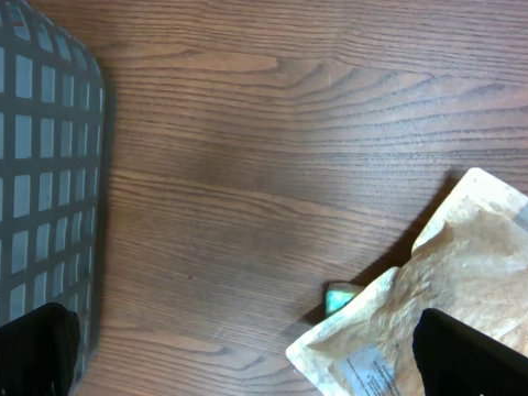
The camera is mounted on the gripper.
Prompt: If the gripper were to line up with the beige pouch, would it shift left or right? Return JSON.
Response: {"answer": "right"}

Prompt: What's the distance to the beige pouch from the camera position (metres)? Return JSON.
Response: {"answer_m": 0.235}

